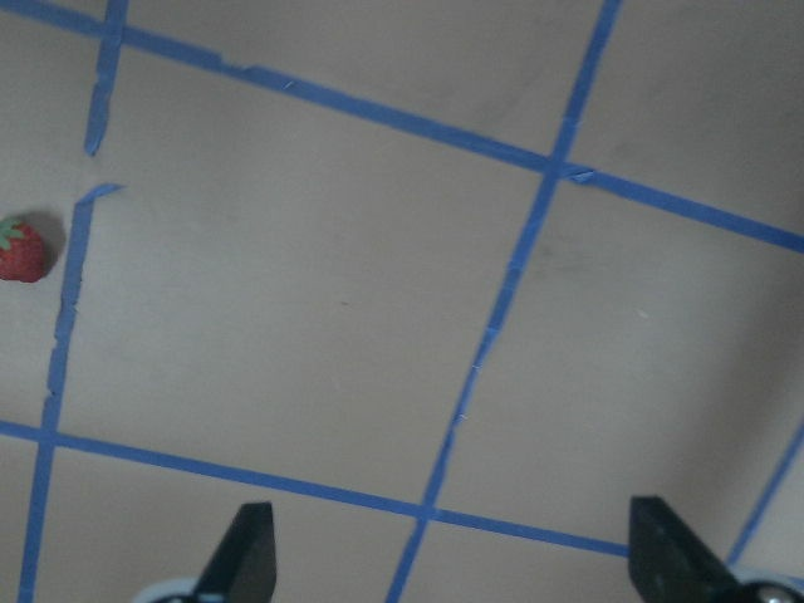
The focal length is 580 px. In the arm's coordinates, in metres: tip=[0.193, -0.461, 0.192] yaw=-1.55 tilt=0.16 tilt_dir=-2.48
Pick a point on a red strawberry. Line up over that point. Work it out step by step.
Red strawberry: at (20, 241)
Going straight down, the gripper lands at: (395, 325)
Error right in the picture ≈ -0.194 m
Error up in the picture ≈ 0.061 m
Picture right, in the arm's axes = (cos(yaw), sin(yaw)) = (cos(-1.55), sin(-1.55)) = (0.021, -1.000)
Picture up, in the arm's axes = (-sin(yaw), cos(yaw)) = (1.000, 0.021)
Move = error right * picture right + error up * picture up = -0.194 * (0.021, -1.000) + 0.061 * (1.000, 0.021) = (0.057, 0.195) m
Goal = tip + move = (0.193, -0.461) + (0.057, 0.195) = (0.250, -0.266) m
Distance to move = sqrt(0.057^2 + 0.195^2) = 0.203 m
Lined up before moving (within 0.02 m)? 0.203 >= 0.02, so no
